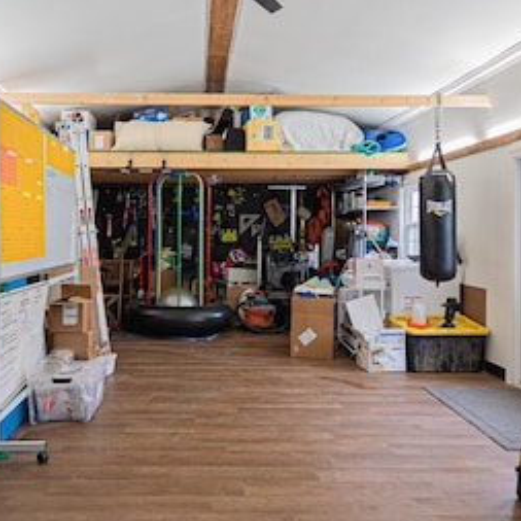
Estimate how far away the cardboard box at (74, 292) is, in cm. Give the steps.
Edge pixels: (50, 294), (92, 291)
True size ~ 33.0 cm
Apparent size = sqrt((92 - 50)**2 + (294 - 291)**2) = 42 px
Focal length ~ 480 px
Distance from the camera = focal length * true size / apparent size = 480 * 33.0 / 42 = 377.1 cm
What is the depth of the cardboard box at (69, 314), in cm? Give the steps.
Edge pixels: (46, 314), (96, 314)
True size ~ 37.5 cm
Apparent size = 96 - 46 = 50 px
Distance from the camera = focal length * true size / apparent size = 480 * 37.5 / 50 = 360.0 cm
